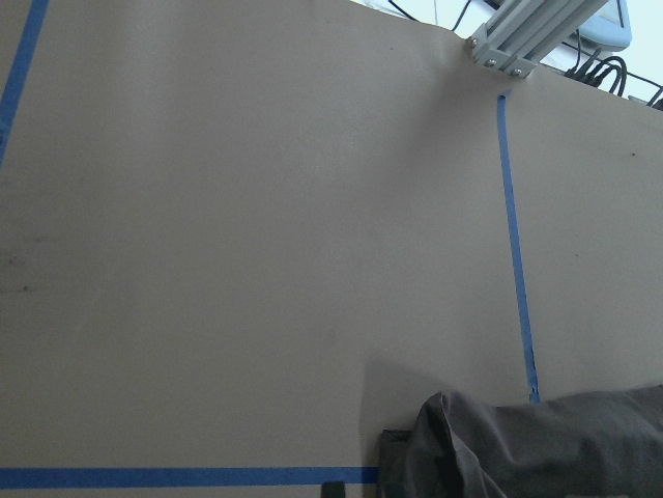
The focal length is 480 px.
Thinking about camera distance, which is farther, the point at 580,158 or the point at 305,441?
the point at 580,158

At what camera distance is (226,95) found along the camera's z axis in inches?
14.47

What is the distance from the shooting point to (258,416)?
0.994ft

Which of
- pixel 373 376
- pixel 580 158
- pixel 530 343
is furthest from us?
pixel 580 158

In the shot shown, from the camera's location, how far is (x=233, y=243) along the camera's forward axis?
333mm

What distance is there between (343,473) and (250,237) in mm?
169

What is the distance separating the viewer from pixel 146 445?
275 mm

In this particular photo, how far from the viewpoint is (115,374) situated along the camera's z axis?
28.1cm

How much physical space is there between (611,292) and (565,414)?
146 millimetres

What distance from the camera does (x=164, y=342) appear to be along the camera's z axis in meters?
0.30

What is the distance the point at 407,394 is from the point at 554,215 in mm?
239

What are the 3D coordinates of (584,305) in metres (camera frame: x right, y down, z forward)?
(0.231, 0.049, 0.439)

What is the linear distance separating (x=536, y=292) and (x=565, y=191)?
122 mm

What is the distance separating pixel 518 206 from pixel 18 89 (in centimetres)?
40.5

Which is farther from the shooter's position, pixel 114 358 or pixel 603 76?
pixel 603 76

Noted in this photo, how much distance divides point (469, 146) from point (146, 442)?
1.168 feet

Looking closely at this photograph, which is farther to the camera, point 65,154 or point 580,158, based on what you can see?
point 580,158

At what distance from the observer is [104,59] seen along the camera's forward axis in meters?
0.34

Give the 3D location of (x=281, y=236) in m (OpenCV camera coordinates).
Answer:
(-0.037, -0.011, 0.348)

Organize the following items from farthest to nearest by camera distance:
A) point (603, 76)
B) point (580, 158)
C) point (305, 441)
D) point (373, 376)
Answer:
point (603, 76), point (580, 158), point (373, 376), point (305, 441)

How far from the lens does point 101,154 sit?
1.043 ft

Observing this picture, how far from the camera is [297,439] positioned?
0.31 m

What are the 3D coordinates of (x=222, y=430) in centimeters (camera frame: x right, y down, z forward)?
(-6.7, 10.8, 29.3)
